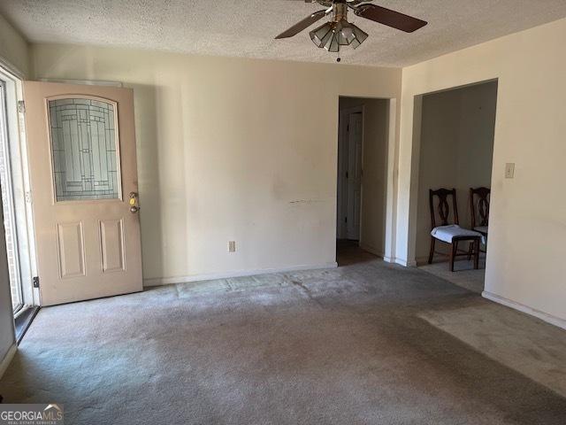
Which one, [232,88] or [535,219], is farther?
[232,88]

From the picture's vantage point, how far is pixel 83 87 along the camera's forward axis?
3504 millimetres

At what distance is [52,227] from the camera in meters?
3.52

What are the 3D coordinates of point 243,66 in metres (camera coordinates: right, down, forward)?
(-0.42, -1.54, 4.17)

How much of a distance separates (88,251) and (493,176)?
3.83 m

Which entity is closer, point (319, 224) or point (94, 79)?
point (94, 79)

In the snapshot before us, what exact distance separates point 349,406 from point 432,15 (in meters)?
2.73

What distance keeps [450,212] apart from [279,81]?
9.14 ft

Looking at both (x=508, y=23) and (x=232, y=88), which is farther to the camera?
(x=232, y=88)

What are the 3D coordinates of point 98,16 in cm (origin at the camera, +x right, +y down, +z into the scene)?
(-136, -144, 290)

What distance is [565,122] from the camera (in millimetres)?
3027

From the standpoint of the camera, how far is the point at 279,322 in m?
3.22

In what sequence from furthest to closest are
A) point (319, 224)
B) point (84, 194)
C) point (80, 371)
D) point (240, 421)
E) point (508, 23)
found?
1. point (319, 224)
2. point (84, 194)
3. point (508, 23)
4. point (80, 371)
5. point (240, 421)

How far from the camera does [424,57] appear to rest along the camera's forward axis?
4.25 metres

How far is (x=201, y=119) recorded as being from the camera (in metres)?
4.07

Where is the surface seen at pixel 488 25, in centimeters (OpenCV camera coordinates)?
(164, -149, 315)

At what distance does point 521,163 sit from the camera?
11.1 ft

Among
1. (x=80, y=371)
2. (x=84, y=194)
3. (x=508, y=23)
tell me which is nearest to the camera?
(x=80, y=371)

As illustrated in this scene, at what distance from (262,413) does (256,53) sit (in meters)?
3.28

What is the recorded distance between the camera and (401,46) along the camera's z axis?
3.76 meters

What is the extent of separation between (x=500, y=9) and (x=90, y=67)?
3474 millimetres

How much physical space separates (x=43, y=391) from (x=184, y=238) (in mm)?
2078

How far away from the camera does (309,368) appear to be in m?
2.52
